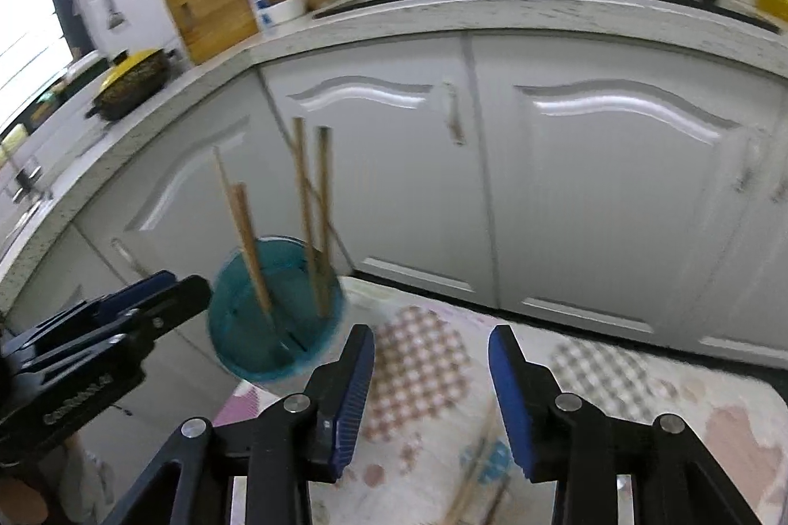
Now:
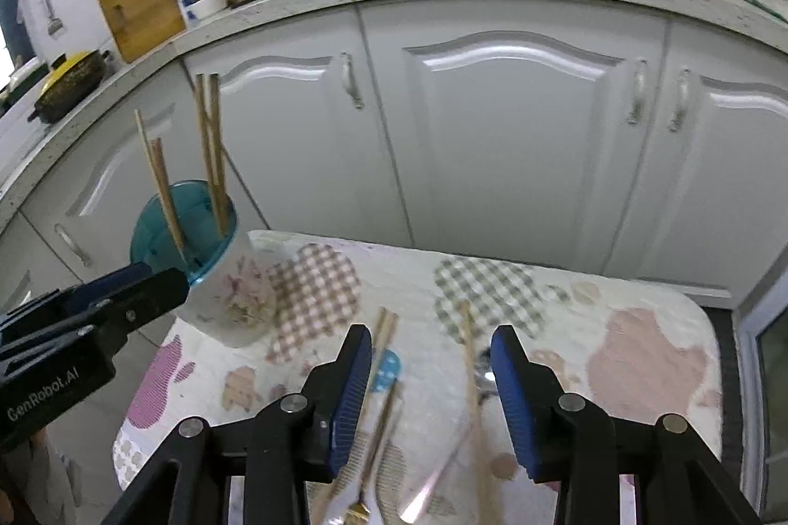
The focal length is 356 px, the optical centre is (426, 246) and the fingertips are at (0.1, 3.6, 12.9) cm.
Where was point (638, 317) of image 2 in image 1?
[733, 415]
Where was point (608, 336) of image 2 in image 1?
[706, 435]
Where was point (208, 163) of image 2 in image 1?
[308, 227]
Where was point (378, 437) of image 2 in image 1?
out of view
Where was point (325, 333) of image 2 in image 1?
[430, 416]
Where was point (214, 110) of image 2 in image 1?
[321, 180]
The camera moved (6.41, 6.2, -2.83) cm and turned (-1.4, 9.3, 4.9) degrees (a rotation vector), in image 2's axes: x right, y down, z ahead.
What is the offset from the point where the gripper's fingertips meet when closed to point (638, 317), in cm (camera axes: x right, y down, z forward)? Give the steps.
Same point in image 1: (733, 415)
Lens distortion: too large to triangulate
Depth by eye ≈ 28.2 cm
Right of the camera ≈ 19.6 cm
Down from the camera ≈ 6.6 cm
Offset = (right, down, depth) − fingertips = (19.6, 6.6, 28.2) − (0.1, 3.6, 12.9) = (19.5, 3.0, 15.3) cm
Between the fingers? no
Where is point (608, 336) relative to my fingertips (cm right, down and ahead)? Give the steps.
Same point in image 1: (706, 435)
Lens distortion: too large to triangulate
Depth by eye ≈ 27.7 cm
Right of the camera ≈ 16.1 cm
Down from the camera ≈ 8.0 cm
Offset = (right, down, depth) − fingertips = (16.1, 8.0, 27.7) − (0.1, 3.6, 12.9) = (16.0, 4.4, 14.8) cm
Between the fingers? no
